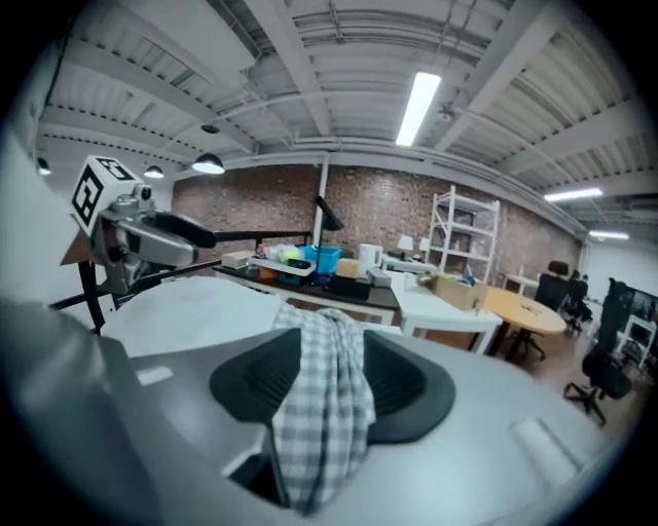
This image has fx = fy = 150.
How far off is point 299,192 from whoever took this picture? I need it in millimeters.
3050
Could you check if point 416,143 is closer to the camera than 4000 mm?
Yes.
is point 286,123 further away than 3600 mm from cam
No.
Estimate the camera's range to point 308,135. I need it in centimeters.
267.0
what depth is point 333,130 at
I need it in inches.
95.6
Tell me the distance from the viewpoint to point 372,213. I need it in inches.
110.6
